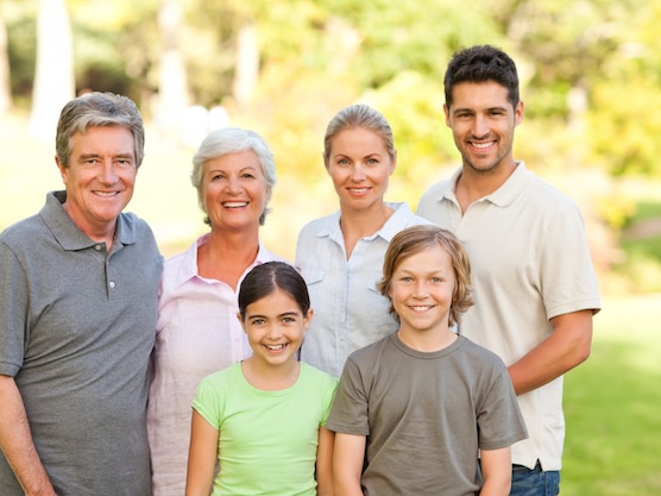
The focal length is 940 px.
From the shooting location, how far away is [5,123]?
27.7 m

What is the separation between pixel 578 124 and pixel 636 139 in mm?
1122

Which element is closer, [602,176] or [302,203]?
[302,203]

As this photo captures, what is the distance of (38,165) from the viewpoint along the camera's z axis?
23.8 m

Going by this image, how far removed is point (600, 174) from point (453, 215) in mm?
13206

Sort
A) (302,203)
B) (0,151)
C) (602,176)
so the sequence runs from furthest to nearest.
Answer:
(0,151) > (602,176) > (302,203)

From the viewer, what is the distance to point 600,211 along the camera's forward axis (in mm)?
16234

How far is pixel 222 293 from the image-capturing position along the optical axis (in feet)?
11.7

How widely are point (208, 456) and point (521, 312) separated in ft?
4.01

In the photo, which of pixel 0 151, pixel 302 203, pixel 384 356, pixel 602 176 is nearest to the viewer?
pixel 384 356

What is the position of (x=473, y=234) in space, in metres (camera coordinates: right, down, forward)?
(0.52, -0.05, 3.46)

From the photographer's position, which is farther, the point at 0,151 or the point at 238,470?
the point at 0,151

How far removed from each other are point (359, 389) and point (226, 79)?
31.8 meters

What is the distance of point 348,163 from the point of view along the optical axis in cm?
350

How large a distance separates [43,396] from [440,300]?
1394mm

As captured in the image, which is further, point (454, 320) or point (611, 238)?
point (611, 238)

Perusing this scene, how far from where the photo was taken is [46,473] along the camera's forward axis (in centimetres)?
324

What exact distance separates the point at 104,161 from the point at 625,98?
15.2 m

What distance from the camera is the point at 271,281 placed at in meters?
3.31

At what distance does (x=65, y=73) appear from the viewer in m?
26.8

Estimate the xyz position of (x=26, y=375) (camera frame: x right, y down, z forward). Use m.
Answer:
(-1.03, 0.43, 3.21)

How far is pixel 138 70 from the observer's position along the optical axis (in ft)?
109

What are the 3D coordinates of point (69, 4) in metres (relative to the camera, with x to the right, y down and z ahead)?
(-7.33, -6.85, 26.55)
